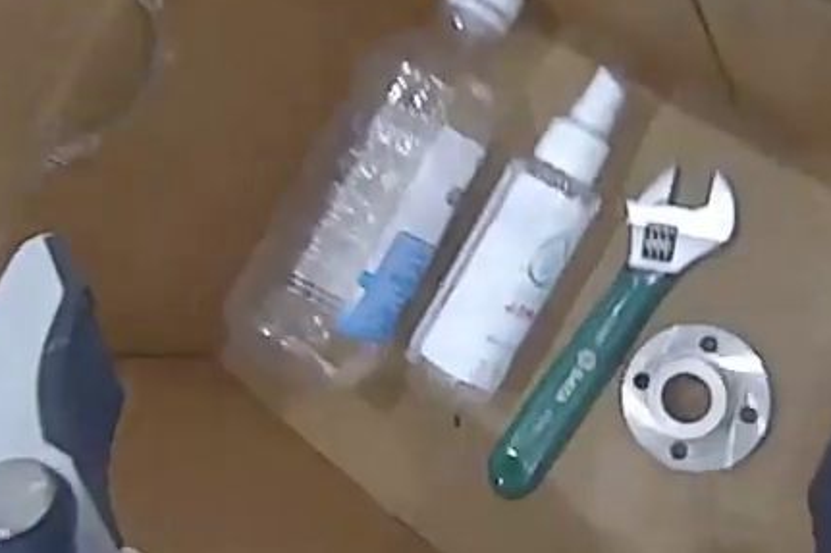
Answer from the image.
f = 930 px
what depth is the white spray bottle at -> 13.8 inches
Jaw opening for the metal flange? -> 2.3 inches
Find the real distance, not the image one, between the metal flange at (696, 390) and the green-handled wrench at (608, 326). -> 1.6 inches
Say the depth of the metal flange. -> 13.8 inches
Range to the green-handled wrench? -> 14.2 inches
